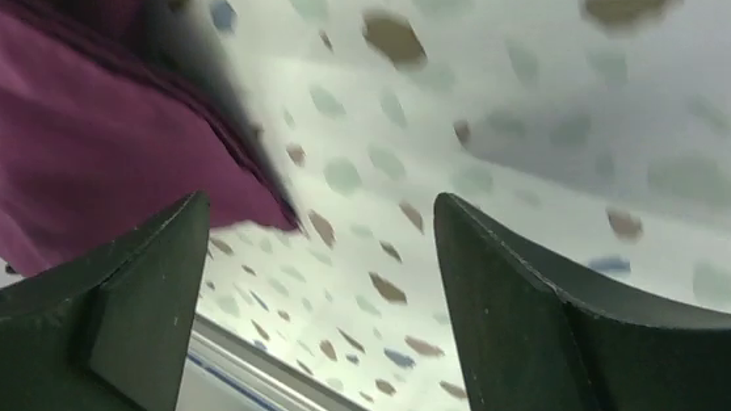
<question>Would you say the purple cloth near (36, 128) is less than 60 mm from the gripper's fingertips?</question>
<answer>nope</answer>
